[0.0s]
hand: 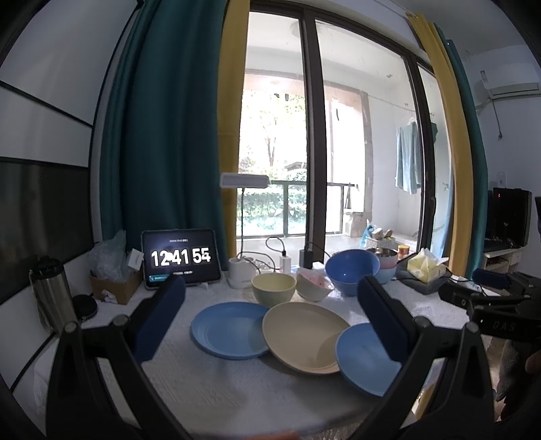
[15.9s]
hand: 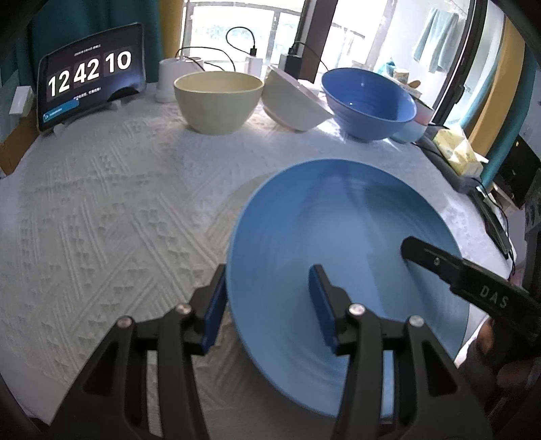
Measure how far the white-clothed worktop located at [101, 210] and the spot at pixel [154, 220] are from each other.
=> 0.062 metres
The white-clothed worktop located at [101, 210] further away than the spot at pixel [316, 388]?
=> Yes
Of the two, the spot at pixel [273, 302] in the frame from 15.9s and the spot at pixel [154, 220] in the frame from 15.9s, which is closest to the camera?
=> The spot at pixel [273, 302] in the frame from 15.9s
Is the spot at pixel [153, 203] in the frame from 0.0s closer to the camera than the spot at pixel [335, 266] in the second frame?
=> No
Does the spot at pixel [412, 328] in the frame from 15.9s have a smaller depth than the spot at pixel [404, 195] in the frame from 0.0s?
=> Yes
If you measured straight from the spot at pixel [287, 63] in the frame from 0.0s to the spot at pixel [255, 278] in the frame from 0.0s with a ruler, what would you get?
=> 1.438 metres
